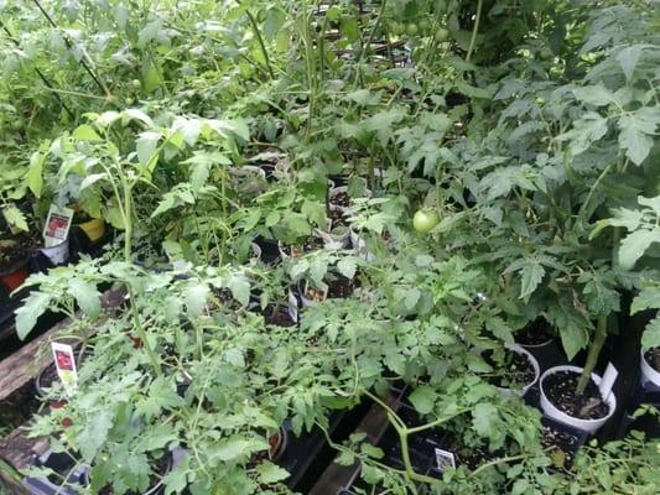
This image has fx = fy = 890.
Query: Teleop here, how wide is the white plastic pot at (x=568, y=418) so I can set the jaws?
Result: 16 cm.
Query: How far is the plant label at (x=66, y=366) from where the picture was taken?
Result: 183 cm.
